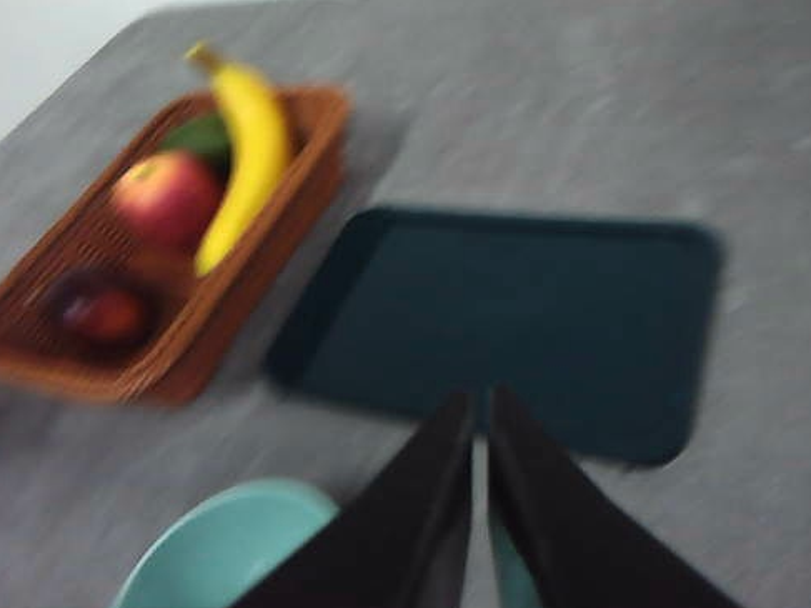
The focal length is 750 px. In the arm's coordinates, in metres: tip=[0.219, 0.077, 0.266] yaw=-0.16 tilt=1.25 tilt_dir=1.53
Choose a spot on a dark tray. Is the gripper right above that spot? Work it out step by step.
Dark tray: at (513, 323)
Spot straight below the gripper: below the image
Gap right in the image ≈ -0.054 m
Gap up in the image ≈ 0.229 m
Image right, in the arm's axes = (cos(yaw), sin(yaw)) = (cos(-0.16), sin(-0.16)) = (0.987, -0.159)
Image up, in the arm's axes = (-sin(yaw), cos(yaw)) = (0.159, 0.987)
Move = gap right · image right + gap up · image up = -0.054 · (0.987, -0.159) + 0.229 · (0.159, 0.987) = (-0.017, 0.235) m
Goal = tip + move = (0.219, 0.077) + (-0.017, 0.235) = (0.202, 0.312) m
Length of the move = √((-0.017)² + 0.235²) = 0.236 m
Lined up (within 0.02 m)? 0.236 ≥ 0.02, so no
